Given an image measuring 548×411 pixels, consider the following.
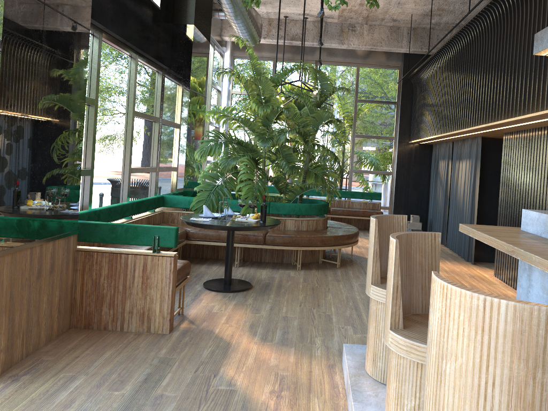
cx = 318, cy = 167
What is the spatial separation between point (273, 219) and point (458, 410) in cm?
433

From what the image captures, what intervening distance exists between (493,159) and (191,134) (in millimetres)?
4775

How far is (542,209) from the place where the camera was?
544 cm

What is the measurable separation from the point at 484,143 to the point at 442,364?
684cm

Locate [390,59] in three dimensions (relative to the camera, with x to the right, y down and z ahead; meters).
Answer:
(1.63, -2.49, 10.90)

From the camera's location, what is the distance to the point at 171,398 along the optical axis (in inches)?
110

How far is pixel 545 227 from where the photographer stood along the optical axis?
10.1 feet

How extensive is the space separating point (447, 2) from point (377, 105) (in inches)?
122

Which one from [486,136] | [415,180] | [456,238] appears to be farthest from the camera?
[415,180]

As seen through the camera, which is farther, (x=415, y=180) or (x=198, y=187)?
(x=415, y=180)

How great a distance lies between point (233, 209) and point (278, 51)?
17.6ft

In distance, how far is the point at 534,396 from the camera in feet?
3.85

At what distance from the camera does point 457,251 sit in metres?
8.30

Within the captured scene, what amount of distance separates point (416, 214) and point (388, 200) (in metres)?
0.72

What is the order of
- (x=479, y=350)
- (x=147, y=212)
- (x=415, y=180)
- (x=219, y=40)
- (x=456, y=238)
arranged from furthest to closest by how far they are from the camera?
(x=415, y=180), (x=219, y=40), (x=456, y=238), (x=147, y=212), (x=479, y=350)

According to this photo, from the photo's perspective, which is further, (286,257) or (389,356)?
(286,257)

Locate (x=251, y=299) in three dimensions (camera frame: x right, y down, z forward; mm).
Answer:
(-688, 1347, 4852)

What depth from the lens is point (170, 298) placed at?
12.4ft

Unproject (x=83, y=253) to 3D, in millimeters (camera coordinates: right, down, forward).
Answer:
(-1869, 685, 3764)

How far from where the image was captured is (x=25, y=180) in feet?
10.1

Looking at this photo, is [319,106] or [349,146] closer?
[319,106]

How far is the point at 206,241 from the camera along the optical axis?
20.3 ft

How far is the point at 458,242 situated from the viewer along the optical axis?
8280 mm
